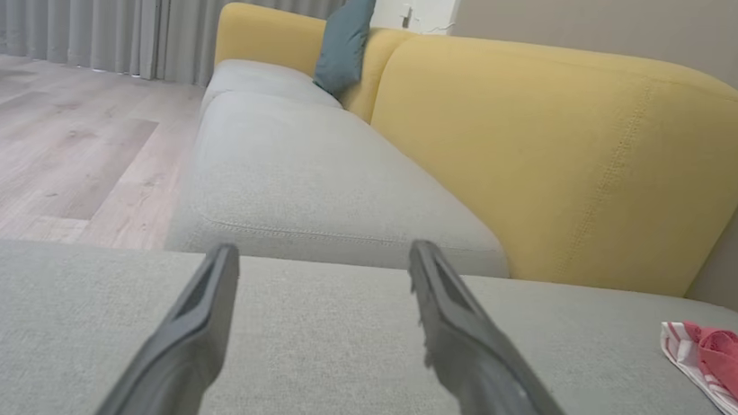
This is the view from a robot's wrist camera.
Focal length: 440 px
the spot at pixel 293,225 depth from viewpoint (inches): 25.2
which nearer the yellow backrest at 554,145 vs the spot at pixel 80,202: yellow backrest at 554,145
the spot at pixel 342,71 depth (inches): 73.5
